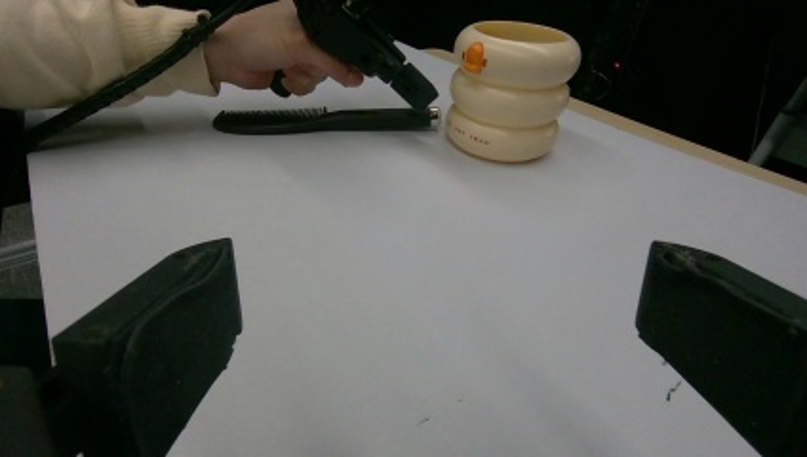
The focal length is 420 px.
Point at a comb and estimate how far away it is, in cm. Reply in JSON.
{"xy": [314, 119], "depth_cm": 39.0}
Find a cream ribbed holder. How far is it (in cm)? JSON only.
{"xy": [516, 58], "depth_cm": 30.6}
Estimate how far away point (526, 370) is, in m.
0.195
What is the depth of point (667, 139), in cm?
47.5
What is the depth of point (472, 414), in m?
0.176
